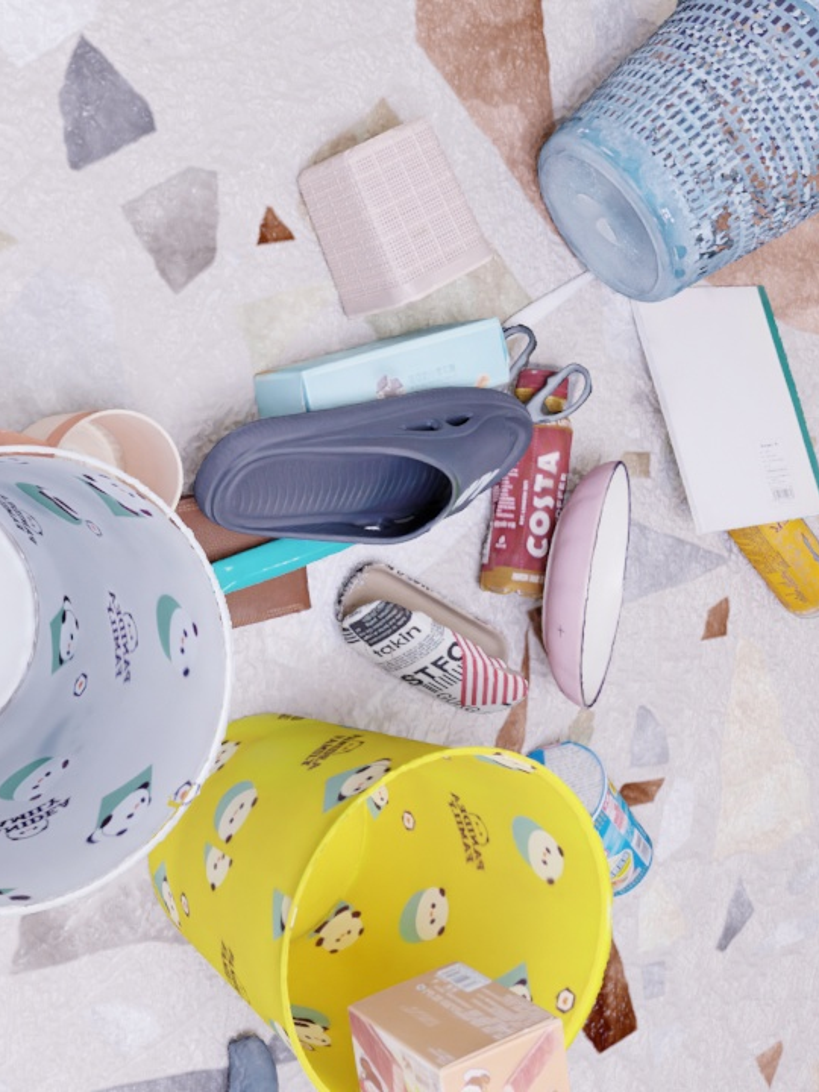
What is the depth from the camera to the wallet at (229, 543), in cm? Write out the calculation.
Opposite edges: (188, 496), (252, 625)
Physical size across the line of sight ≈ 10.1 cm
Apparent size = √((252 − 188)² + (625 − 496)²) = 144 px
Focal length ≈ 1390 px
Distance = focal length × physical size / apparent size = 1390 × 10.1 / 144 = 97.5 cm
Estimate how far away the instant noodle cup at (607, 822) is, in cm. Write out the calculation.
Opposite edges: (553, 743), (640, 883)
Physical size across the line of sight ≈ 13.2 cm
Apparent size = √((640 − 553)² + (883 − 743)²) = 165 px
Distance = focal length × physical size / apparent size = 1390 × 13.2 / 165 = 111.2 cm
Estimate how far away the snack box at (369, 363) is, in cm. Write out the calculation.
Opposite edges: (254, 383), (509, 350)
Physical size across the line of sight ≈ 18.5 cm
Apparent size = √((509 − 254)² + (383 − 350)²) = 257 px
Distance = focal length × physical size / apparent size = 1390 × 18.5 / 257 = 100.1 cm
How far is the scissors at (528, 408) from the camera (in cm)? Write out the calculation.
Opposite edges: (511, 324), (448, 517)
Physical size across the line of sight ≈ 15.3 cm
Apparent size = √((511 − 448)² + (517 − 324)²) = 203 px
Distance = focal length × physical size / apparent size = 1390 × 15.3 / 203 = 104.8 cm
